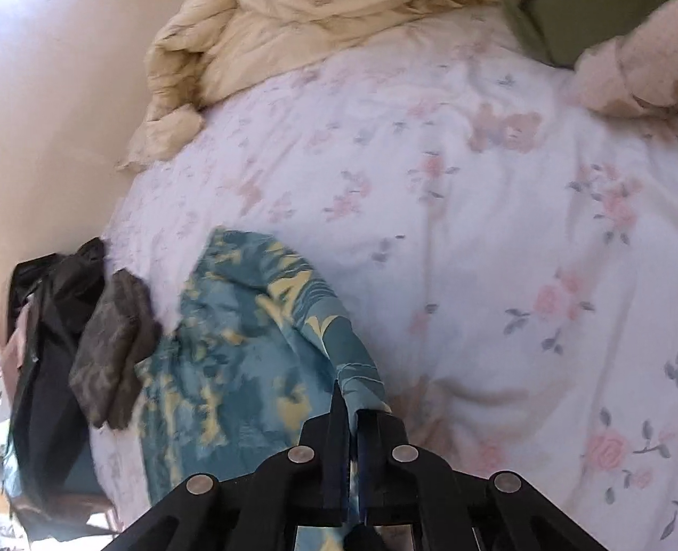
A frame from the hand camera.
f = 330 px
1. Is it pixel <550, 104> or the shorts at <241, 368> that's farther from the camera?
the shorts at <241, 368>
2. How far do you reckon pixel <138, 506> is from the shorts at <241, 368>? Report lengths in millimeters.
417mm
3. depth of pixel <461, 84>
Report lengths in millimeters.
250mm
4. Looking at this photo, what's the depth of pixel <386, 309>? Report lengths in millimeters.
221mm
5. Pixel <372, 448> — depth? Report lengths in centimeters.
7.9cm
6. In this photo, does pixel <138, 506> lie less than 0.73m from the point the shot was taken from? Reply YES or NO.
YES
